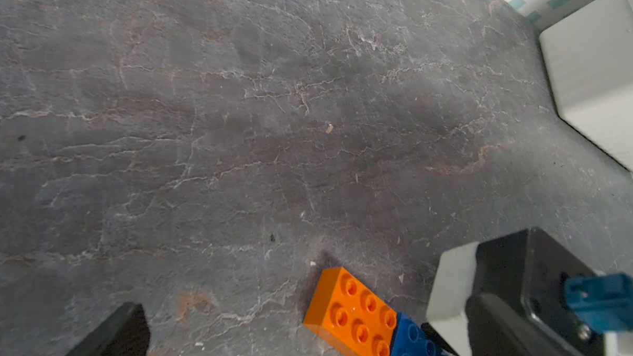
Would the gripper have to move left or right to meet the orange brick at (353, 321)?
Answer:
Right
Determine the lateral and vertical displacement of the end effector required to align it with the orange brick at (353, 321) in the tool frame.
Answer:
2.8 cm to the right; 8.9 cm down
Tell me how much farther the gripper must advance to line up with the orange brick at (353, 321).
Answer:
~6.5 cm
